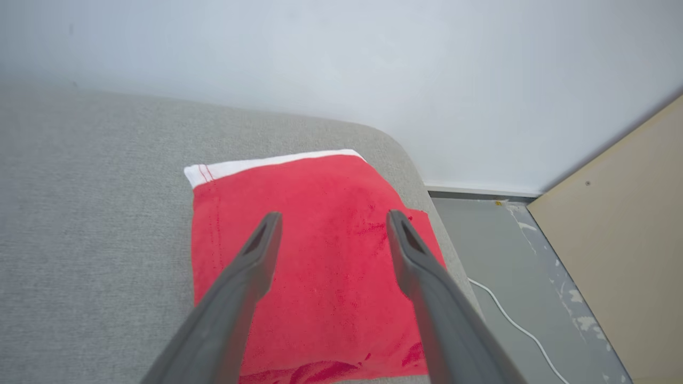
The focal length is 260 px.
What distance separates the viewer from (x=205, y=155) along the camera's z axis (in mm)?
281

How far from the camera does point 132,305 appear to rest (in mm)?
179

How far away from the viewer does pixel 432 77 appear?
49.3 cm

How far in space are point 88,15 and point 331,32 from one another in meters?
0.342

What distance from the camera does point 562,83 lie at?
21.44 inches

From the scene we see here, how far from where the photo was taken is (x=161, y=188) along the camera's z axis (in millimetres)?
239

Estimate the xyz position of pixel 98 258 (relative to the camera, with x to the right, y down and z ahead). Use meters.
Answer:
(-0.183, 0.036, 0.189)

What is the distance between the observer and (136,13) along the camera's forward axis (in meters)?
0.344

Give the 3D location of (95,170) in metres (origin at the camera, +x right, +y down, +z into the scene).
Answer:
(-0.228, -0.038, 0.232)

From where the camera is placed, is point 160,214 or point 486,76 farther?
point 486,76

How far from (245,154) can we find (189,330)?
267 mm

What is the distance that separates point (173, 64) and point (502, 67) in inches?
23.33

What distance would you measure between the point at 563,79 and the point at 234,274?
0.748m

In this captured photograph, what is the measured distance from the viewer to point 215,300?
69 mm

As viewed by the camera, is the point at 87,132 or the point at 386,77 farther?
the point at 386,77

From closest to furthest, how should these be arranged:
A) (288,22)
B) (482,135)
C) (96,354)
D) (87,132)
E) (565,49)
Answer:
1. (96,354)
2. (87,132)
3. (288,22)
4. (565,49)
5. (482,135)

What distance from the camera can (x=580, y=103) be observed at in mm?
599

